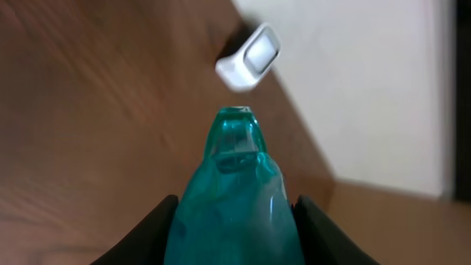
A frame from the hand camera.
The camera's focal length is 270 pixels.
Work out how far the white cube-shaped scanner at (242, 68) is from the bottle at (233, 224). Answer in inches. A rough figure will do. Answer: 19
